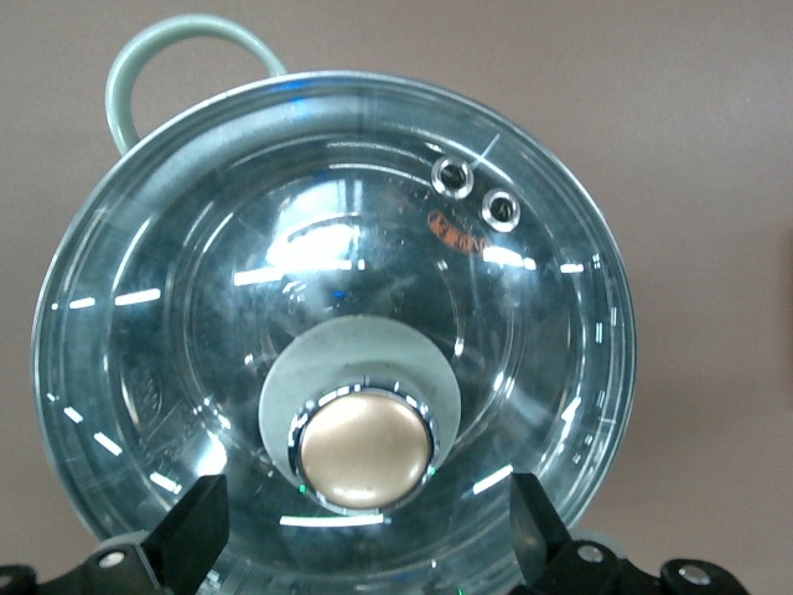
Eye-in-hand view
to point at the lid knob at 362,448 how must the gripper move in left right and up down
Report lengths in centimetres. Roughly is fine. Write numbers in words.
left: zero centimetres; up: two centimetres

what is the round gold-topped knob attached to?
the clear glass lid

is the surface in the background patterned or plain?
it's a plain brownish surface with no obvious pattern.

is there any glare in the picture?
yes, there are lots of bright white reflections on the glass.

